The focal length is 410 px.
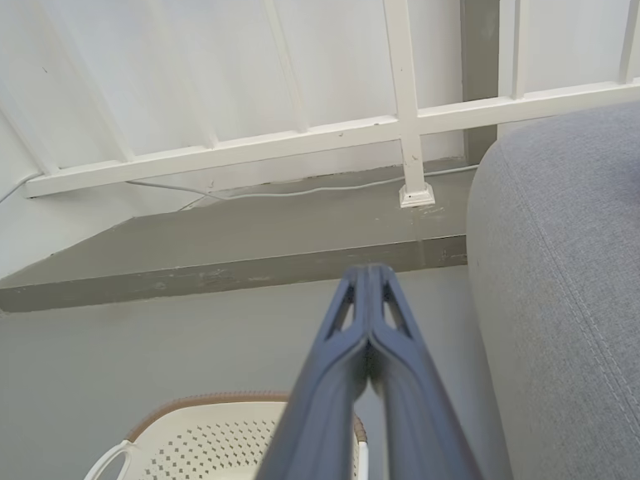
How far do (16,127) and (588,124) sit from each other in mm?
1019

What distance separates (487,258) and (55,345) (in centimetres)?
87.1

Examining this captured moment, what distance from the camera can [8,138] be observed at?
2.919 ft

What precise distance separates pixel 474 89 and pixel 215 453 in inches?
33.51

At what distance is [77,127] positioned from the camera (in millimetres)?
959

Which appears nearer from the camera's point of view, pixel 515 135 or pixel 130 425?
pixel 515 135

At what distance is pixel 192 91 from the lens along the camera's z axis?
784mm

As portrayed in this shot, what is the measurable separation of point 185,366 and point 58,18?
0.669 metres

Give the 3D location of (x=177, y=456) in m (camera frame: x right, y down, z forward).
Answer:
(-0.175, 0.270, 0.514)

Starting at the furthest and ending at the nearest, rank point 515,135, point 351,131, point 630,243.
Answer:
point 351,131, point 515,135, point 630,243

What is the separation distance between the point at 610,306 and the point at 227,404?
1.363ft

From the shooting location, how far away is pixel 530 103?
2.287 ft

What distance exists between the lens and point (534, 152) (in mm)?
408

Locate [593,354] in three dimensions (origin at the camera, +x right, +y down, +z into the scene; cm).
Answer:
(17.0, 7.1, 23.7)

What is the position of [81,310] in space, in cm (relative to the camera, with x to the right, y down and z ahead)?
(-52.8, 15.8, 94.4)

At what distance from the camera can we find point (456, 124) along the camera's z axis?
741mm

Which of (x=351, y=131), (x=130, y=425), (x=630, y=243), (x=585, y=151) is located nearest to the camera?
(x=630, y=243)

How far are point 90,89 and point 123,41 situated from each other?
237 mm

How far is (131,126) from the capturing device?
1.091 meters

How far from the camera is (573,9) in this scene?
2.563 ft

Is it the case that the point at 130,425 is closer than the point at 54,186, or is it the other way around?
the point at 130,425

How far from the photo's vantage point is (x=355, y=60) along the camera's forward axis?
0.932 metres
